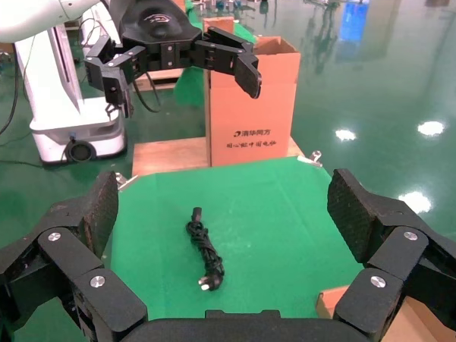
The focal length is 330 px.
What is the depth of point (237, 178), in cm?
93.0
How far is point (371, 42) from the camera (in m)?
3.673
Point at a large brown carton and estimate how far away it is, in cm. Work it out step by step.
Position in the image: (247, 121)
Edge pixels: (207, 102), (293, 100)
Apparent span = √((293 − 207)² + (102 − 100)²) = 86 px
Physical span ≈ 39.5 cm
Distance = focal length × physical span / apparent span = 330 × 39.5 / 86 = 151.6 cm
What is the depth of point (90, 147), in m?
2.218
